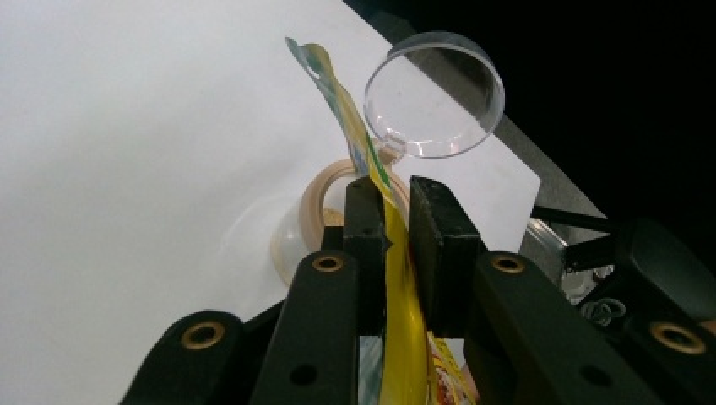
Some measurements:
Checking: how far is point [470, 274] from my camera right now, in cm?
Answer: about 8.2 centimetres
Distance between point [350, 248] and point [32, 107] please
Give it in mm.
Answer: about 292 millimetres
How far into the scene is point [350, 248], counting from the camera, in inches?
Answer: about 3.2 inches
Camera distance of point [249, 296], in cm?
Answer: about 27.3 centimetres
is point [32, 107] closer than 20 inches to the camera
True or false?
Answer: true
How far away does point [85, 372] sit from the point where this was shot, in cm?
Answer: about 21.6 centimetres
